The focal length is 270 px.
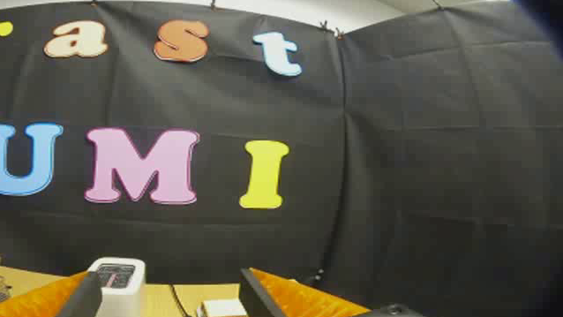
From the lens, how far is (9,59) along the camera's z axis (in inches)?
20.54

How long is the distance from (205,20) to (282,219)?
909 millimetres

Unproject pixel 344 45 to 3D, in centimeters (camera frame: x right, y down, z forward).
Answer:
(36.9, -59.1, 111.8)

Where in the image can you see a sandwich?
(225, 312)

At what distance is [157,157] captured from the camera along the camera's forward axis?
0.772 metres

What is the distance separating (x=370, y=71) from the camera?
102.7 cm

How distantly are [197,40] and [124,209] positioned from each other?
2.440 ft

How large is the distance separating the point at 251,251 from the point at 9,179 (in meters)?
0.929

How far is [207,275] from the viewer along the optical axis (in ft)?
2.702

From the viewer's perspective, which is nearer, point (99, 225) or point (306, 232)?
point (99, 225)

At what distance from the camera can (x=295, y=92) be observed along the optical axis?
3.341 feet

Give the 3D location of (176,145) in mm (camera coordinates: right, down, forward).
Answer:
(-331, -50, 800)

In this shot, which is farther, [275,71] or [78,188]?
[275,71]

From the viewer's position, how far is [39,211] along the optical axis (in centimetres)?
57.8

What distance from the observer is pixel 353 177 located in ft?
3.408

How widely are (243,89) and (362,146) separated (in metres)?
0.522

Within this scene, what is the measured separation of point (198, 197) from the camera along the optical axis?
0.824 metres
